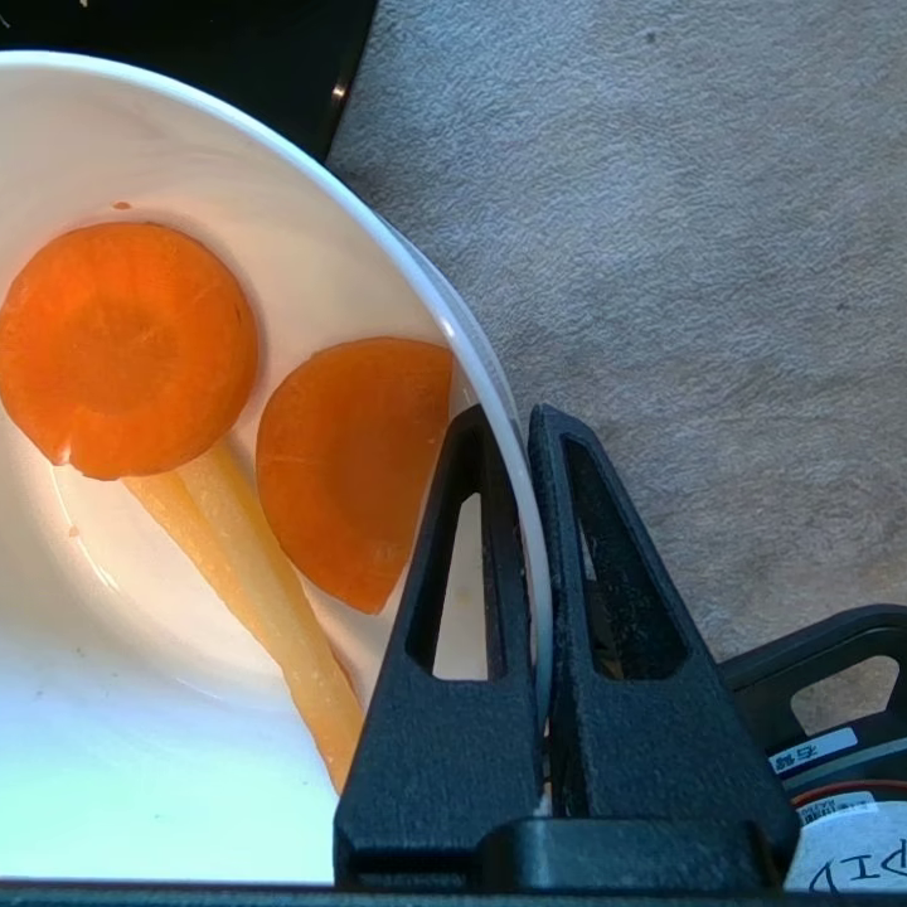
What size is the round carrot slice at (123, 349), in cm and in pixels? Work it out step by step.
Real size ~ 4.5 cm
Opposite edges: (32, 441), (216, 257)
Apparent size = sqrt((216 - 32)**2 + (441 - 257)**2) = 260 px
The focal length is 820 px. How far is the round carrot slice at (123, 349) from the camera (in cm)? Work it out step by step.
Depth = focal length * real size / apparent size = 820 * 4.5 / 260 = 14.2 cm
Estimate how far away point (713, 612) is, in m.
0.807
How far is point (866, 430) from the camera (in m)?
0.745
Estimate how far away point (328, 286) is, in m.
0.134
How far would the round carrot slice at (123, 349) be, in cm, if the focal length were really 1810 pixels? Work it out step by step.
Depth = focal length * real size / apparent size = 1810 * 4.5 / 260 = 31.3 cm
